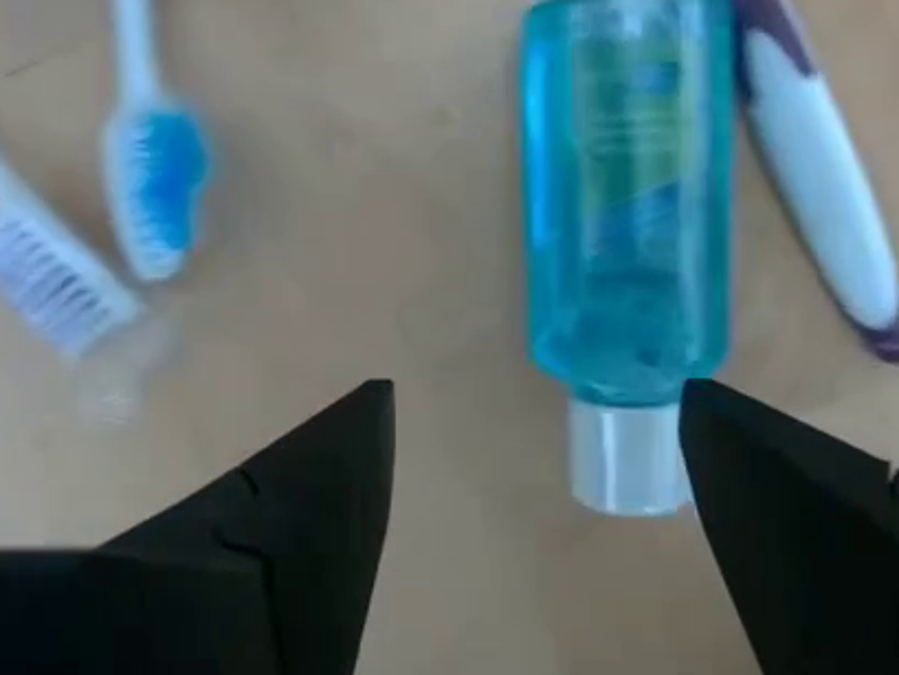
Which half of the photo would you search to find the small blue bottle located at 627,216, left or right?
Right
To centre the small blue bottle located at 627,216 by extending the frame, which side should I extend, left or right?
Right
